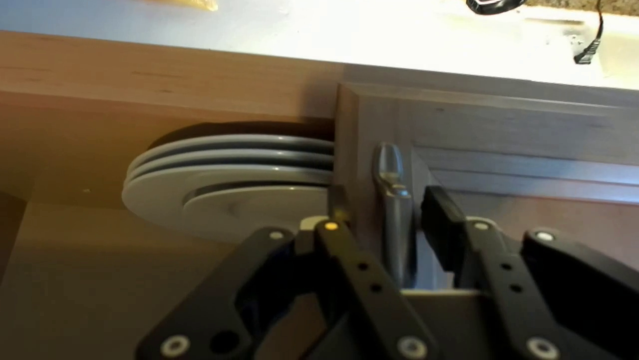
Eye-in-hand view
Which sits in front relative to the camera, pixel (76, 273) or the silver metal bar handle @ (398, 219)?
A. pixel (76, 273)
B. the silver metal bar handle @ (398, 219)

B. the silver metal bar handle @ (398, 219)

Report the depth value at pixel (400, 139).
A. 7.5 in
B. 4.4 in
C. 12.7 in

A. 7.5 in

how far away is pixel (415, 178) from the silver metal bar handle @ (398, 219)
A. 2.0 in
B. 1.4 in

B. 1.4 in

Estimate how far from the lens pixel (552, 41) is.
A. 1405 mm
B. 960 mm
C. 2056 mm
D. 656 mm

D. 656 mm

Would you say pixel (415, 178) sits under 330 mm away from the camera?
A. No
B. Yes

B. Yes

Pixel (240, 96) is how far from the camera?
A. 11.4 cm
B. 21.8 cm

B. 21.8 cm

